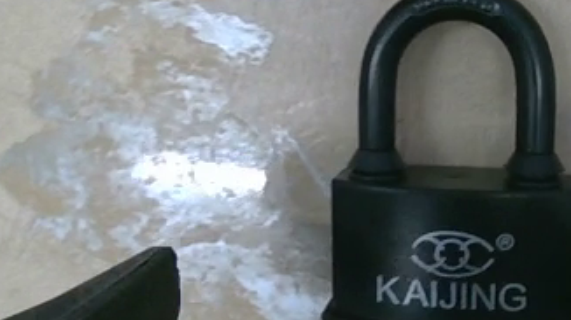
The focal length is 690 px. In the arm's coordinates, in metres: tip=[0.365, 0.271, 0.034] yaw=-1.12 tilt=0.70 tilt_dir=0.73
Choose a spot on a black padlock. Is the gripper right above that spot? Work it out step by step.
Black padlock: at (458, 257)
Spot straight below the gripper: (376, 262)
Offset right in the picture ≈ 0.018 m
Offset up in the picture ≈ 0.003 m
Picture right, in the arm's axes = (cos(yaw), sin(yaw)) = (cos(-1.12), sin(-1.12)) = (0.436, -0.900)
Picture up, in the arm's axes = (-sin(yaw), cos(yaw)) = (0.900, 0.436)
Move = offset right · picture right + offset up · picture up = 0.018 · (0.436, -0.900) + 0.003 · (0.900, 0.436) = (0.011, -0.015) m
Goal = tip + move = (0.365, 0.271) + (0.011, -0.015) = (0.376, 0.256) m
Distance to move = √(0.011² + (-0.015)²) = 0.019 m
Lined up (within 0.02 m)? 0.019 < 0.02, so yes
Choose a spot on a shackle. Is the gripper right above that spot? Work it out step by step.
Shackle: at (480, 4)
Spot straight below the gripper: (376, 262)
Offset right in the picture ≈ 0.021 m
Offset up in the picture ≈ 0.054 m
Picture right, in the arm's axes = (cos(yaw), sin(yaw)) = (cos(-1.12), sin(-1.12)) = (0.436, -0.900)
Picture up, in the arm's axes = (-sin(yaw), cos(yaw)) = (0.900, 0.436)
Move = offset right · picture right + offset up · picture up = 0.021 · (0.436, -0.900) + 0.054 · (0.900, 0.436) = (0.058, 0.005) m
Goal = tip + move = (0.365, 0.271) + (0.058, 0.005) = (0.423, 0.276) m
Distance to move = √(0.058² + 0.005²) = 0.058 m
Lined up (within 0.02 m)? 0.058 ≥ 0.02, so no
